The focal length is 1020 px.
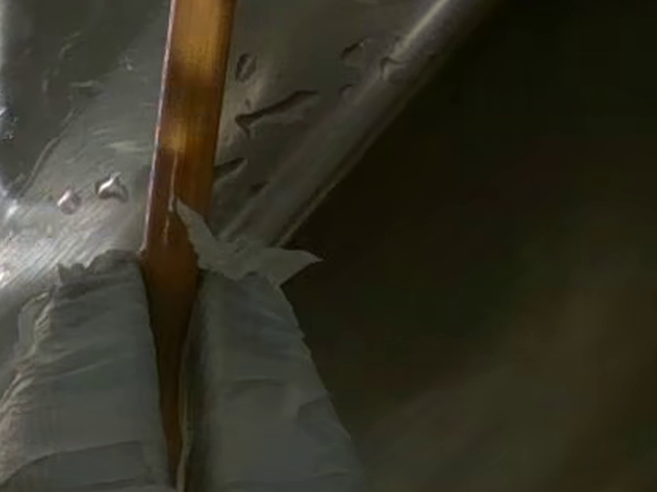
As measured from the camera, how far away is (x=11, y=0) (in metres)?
0.240

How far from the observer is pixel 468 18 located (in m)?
0.281

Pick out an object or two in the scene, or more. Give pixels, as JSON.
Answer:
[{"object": "chopstick", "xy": [199, 21]}]

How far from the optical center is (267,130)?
27.2 cm

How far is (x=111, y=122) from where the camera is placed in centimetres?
25.7

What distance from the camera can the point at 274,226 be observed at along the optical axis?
278mm

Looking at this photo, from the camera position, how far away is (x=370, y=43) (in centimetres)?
27.4

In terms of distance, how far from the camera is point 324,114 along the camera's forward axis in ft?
0.905

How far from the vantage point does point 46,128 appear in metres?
0.252

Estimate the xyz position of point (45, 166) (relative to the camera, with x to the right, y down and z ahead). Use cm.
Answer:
(-7.2, -2.1, 25.5)
